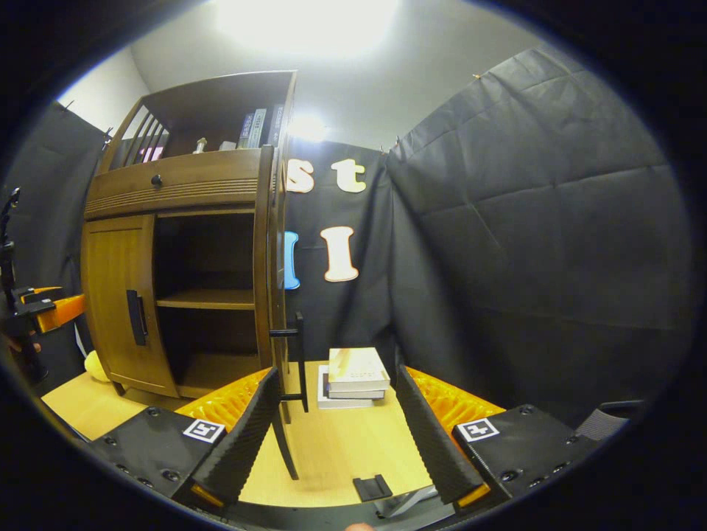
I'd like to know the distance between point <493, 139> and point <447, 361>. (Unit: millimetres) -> Close to 912 millimetres.
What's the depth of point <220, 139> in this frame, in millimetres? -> Point <220, 139> sits about 704 millimetres away.
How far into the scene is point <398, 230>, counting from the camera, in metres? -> About 1.177 metres from the camera.
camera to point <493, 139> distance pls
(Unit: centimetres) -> Around 53.8 centimetres.
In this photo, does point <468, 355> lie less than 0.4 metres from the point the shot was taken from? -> nope
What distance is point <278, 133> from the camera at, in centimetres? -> 56.1 centimetres or so.
